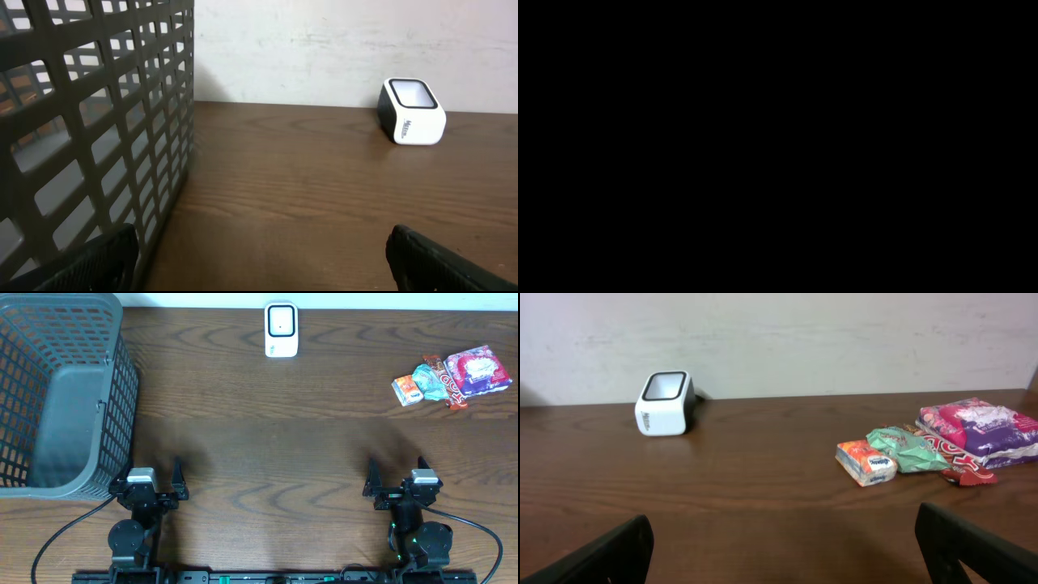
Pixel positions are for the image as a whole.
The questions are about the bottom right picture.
Query: I need to know which of the pink-purple bag at x=977, y=425 and the green packet at x=904, y=449 is closer to the gripper fingertips.
Result: green packet
Query: distance gripper fingertips→the orange pack at x=866, y=462? (in inches) Leave out the unit.
Result: 10.7
